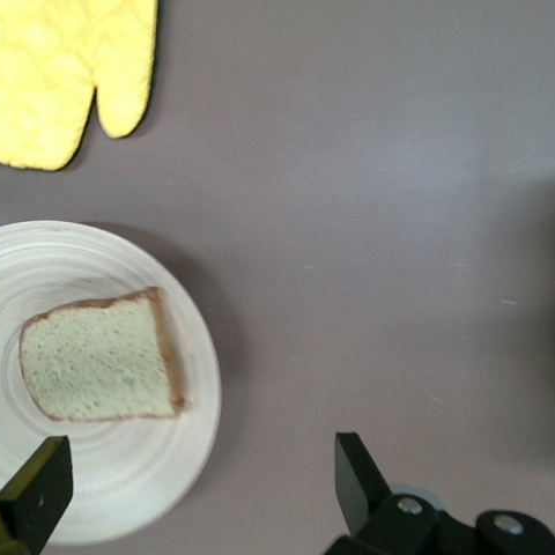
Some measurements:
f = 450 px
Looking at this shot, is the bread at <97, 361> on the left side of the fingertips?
Yes.
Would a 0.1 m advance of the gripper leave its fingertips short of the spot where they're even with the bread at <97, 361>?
Yes.
